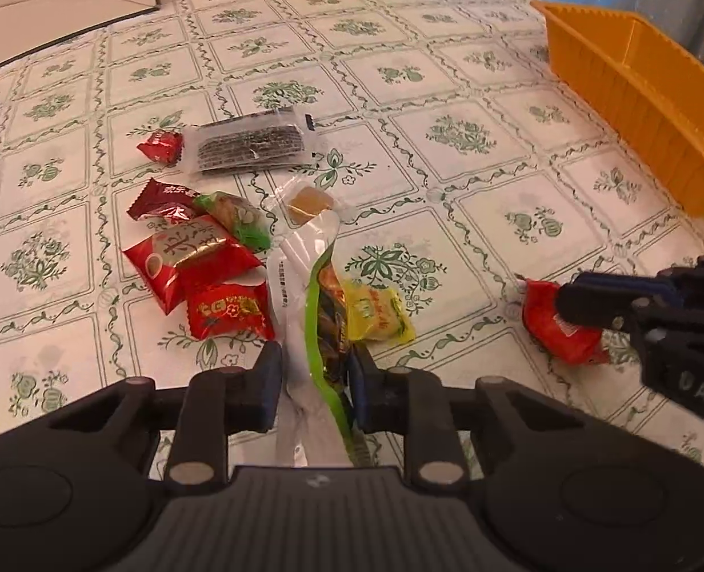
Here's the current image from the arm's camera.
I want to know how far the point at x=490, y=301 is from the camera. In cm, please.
Somewhere near 22.3cm.

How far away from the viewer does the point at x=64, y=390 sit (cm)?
Close to 17.7cm.

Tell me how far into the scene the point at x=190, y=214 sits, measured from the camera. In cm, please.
22.1cm, roughly.

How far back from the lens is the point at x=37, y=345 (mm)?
186mm from the camera.

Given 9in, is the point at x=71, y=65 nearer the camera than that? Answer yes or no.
No

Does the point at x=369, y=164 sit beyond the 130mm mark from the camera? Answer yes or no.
Yes

